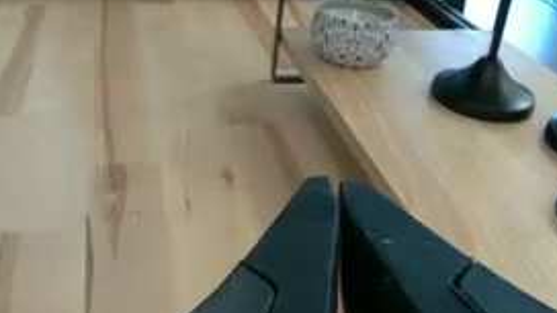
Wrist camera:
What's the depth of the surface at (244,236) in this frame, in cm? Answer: 36.9
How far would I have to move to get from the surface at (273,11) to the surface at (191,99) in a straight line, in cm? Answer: 24.2
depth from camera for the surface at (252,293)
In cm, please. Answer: 7.0
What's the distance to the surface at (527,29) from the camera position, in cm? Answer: 344.9
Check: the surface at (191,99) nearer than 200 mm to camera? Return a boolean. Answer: False
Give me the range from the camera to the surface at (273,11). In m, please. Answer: 0.712
